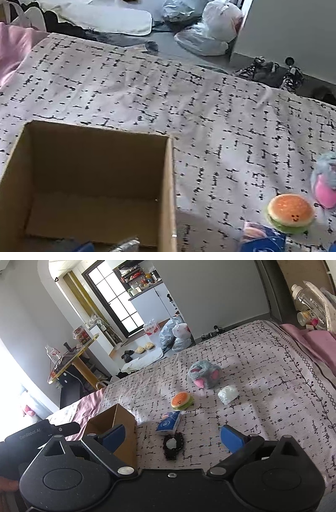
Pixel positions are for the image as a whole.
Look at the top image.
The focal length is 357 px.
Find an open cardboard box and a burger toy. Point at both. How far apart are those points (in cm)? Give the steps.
Open cardboard box: at (103, 145), depth ≈ 35.0 cm
Burger toy: at (290, 213), depth ≈ 41.7 cm
Offset across the image ≈ 21.9 cm
Depth offset = 41.7 - 35.0 = 6.7 cm
Total distance = √(offset across the image² + depth offset²) = √(21.9² + 6.7²) = 22.9 cm
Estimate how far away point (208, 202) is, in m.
0.440
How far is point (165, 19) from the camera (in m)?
1.649
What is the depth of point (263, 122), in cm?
58.7
